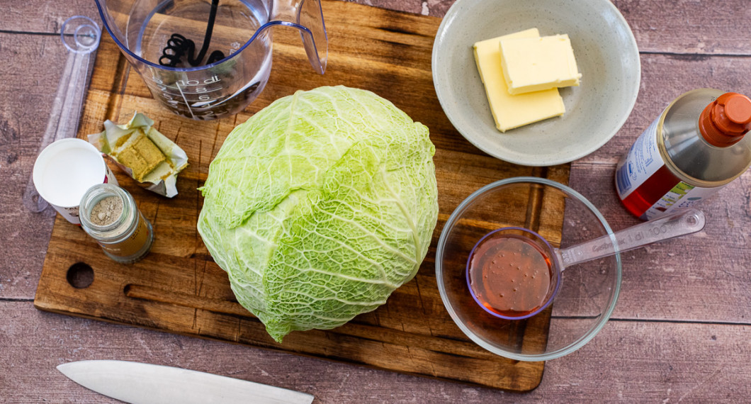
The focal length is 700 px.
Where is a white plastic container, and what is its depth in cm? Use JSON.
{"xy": [69, 174], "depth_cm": 54.6}
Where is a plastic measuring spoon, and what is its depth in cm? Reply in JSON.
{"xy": [540, 265], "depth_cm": 56.7}
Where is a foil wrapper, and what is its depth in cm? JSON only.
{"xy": [142, 153], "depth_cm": 55.9}
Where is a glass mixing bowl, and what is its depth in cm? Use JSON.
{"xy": [559, 231], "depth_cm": 57.6}
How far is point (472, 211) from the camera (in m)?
0.573
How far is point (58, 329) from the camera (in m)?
0.578
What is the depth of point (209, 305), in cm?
56.7
